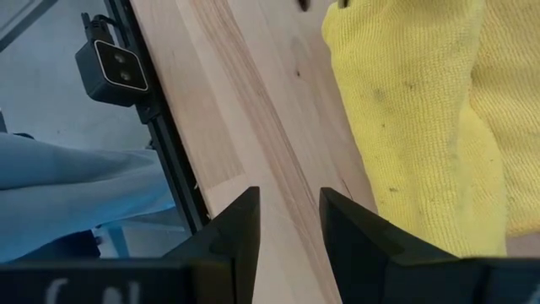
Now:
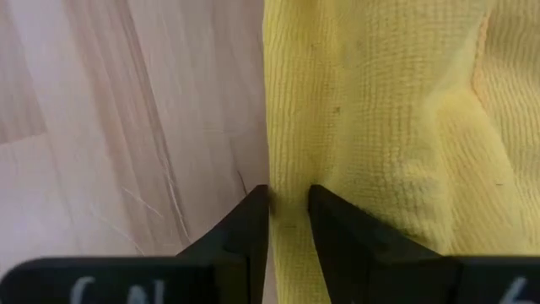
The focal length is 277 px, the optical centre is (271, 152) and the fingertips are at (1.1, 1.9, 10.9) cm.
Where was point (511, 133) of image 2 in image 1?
[497, 127]
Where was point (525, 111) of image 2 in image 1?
[503, 112]
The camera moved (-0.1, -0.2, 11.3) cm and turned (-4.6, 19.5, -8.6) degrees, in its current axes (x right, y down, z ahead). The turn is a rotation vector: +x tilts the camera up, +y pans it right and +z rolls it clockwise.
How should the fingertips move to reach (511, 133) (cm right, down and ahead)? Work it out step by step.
Same point in image 1: (497, 127)
Lens distortion: small
Corrected for the turn = (497, 127) rotated by (4.6, -19.5, 8.6) degrees = (374, 133)
Parallax in x = 374 − 511 = -137 px
Pixels from centre = 374 − 271 = 103 px
Depth = (focal length × move right − pixels from centre × move ahead) ÷ parallax = (277 × (-0.1) − 103 × 11.3) ÷ (-137) = (-27.7 − 1163.9) ÷ (-137) = -1191.6 ÷ (-137) = 8.7 cm
Right of the camera ≈ 7.7 cm
Down from the camera ≈ -0.6 cm
From the fingertips = (right, down, depth) − fingertips = (7.7, -0.6, 8.7) − (1.1, 1.9, 10.9) = (6.6, -2.5, -2.2) cm
Between the fingers? no
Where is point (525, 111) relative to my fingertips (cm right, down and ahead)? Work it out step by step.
Same point in image 1: (503, 112)
Lens distortion: small
Corrected for the turn = (503, 112) rotated by (4.6, -19.5, 8.6) degrees = (380, 121)
Parallax in x = 380 − 525 = -145 px
Pixels from centre = 380 − 271 = 109 px
Depth = (focal length × move right − pixels from centre × move ahead) ÷ parallax = (277 × (-0.1) − 109 × 11.3) ÷ (-145) = (-27.7 − 1231.7) ÷ (-145) = -1259.4 ÷ (-145) = 8.7 cm
Right of the camera = (x − centre x) × depth ÷ focal length = (525 − 271) × 8.7 ÷ 277 = 8.0 cm
Down from the camera = (y − centre y) × depth ÷ focal length = (111 − 152) × 8.7 ÷ 277 = -1.3 cm
From the fingertips = (right, down, depth) − fingertips = (8.0, -1.3, 8.7) − (1.1, 1.9, 10.9) = (6.9, -3.2, -2.2) cm
Between the fingers? no
